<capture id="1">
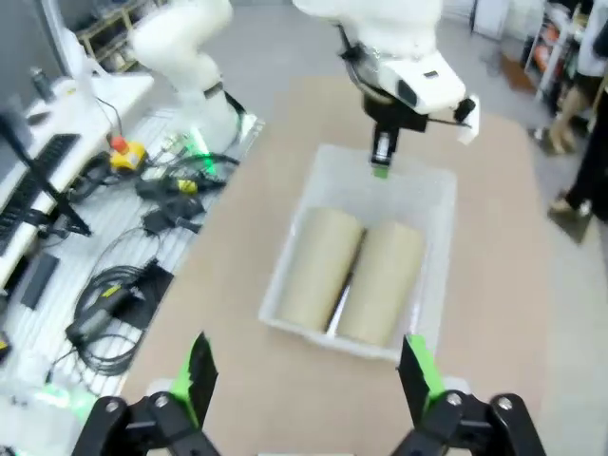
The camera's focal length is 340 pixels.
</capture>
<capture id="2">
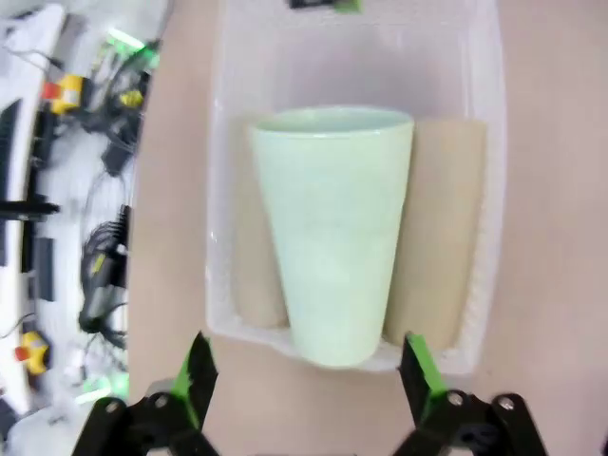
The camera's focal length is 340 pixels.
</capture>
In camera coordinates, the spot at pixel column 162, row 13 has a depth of 515 millimeters.
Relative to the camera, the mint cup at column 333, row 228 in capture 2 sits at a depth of 179 millimeters.
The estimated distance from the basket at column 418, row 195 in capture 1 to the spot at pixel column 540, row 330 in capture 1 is 299 millimeters.
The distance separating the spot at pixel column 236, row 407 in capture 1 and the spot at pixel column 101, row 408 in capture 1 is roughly 370 millimeters.
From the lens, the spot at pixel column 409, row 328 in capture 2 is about 227 millimeters away.
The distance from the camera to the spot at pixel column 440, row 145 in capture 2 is 193 millimeters.
